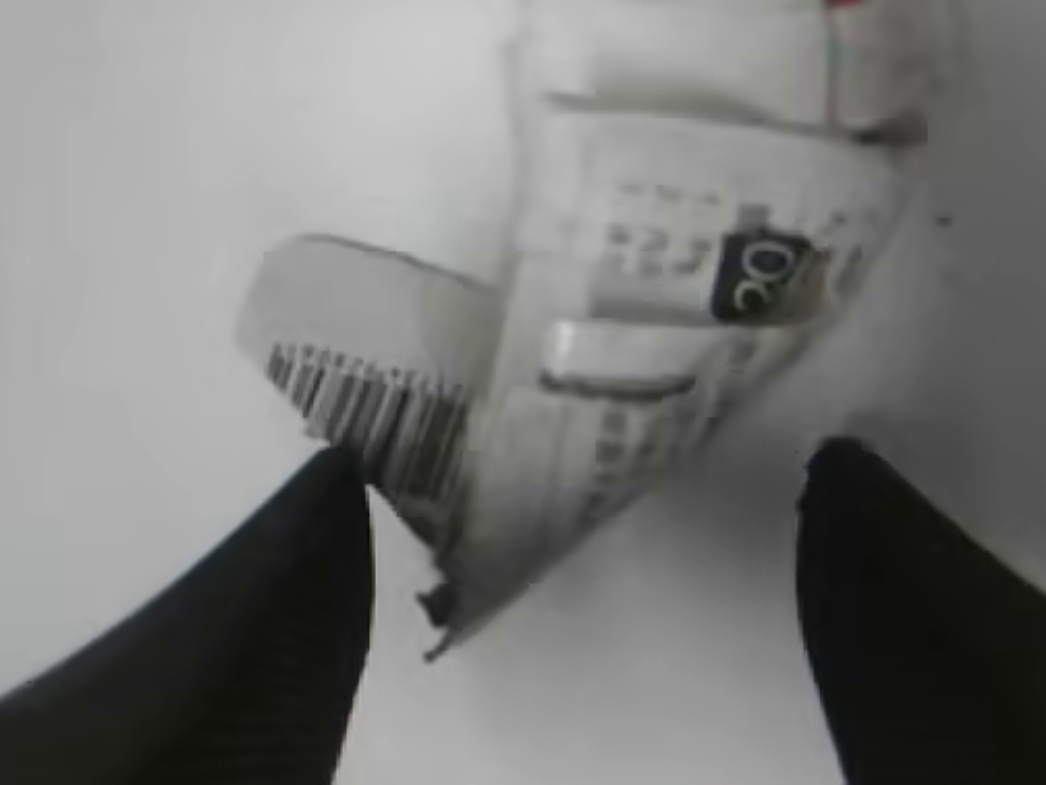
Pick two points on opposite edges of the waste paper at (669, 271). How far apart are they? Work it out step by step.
Actual size: about 4.3 cm
Endpoints: (513, 118), (774, 373)
Size in the image = sqrt((774 - 513)^2 + (373 - 118)^2) = 365 px
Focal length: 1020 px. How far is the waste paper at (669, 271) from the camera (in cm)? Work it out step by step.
Distance from the camera = focal length * actual size / size in the image = 1020 * 4.3 / 365 = 12.0 cm
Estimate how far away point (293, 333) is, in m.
0.127
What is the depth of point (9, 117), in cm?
12.5
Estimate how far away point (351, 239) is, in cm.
12.4
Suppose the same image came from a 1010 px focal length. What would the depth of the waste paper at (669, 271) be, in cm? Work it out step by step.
Distance from the camera = focal length * actual size / size in the image = 1010 * 4.3 / 365 = 11.9 cm
